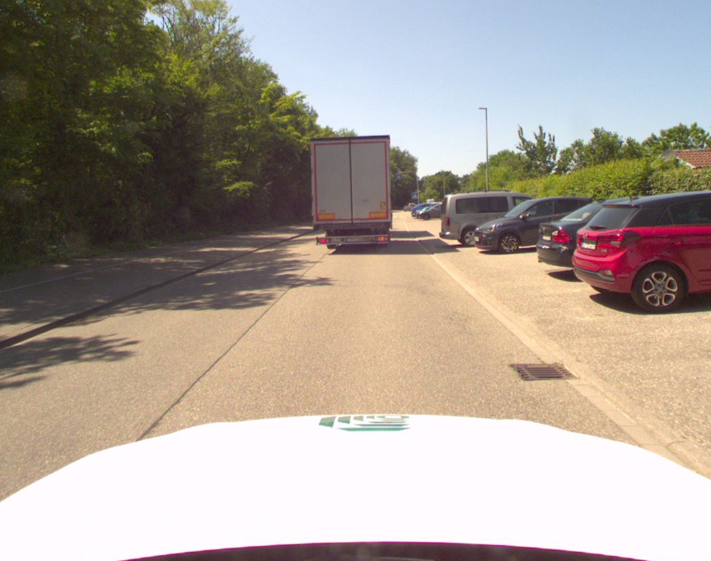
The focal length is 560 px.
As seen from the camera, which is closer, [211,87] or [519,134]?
[211,87]

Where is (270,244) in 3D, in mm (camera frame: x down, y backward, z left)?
(-1676, -25202, 3830)

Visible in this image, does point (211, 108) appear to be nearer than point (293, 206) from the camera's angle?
Yes

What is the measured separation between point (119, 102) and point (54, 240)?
855cm

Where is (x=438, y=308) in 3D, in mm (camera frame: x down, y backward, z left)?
(376, -8202, -1198)

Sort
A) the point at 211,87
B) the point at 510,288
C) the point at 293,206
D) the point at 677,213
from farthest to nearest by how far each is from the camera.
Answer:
the point at 293,206
the point at 211,87
the point at 510,288
the point at 677,213

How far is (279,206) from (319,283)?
43.0m

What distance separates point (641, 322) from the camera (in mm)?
6680

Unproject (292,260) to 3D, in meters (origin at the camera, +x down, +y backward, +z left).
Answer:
(-0.61, -16.14, 1.82)

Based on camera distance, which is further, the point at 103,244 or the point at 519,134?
the point at 519,134

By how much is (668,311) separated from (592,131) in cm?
2130

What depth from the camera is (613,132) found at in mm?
25995

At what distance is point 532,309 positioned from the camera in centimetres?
799

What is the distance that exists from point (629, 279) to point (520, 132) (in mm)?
36181

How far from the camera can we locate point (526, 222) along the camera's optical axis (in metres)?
15.5

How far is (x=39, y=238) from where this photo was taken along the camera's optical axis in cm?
1728

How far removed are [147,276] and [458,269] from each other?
285 inches

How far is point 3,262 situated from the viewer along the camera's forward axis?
1439 centimetres

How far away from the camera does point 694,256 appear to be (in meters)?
7.16

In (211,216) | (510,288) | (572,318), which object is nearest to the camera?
(572,318)

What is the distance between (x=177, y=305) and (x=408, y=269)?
5.65 m

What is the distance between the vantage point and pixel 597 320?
6961 mm

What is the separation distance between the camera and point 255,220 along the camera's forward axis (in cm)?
4318
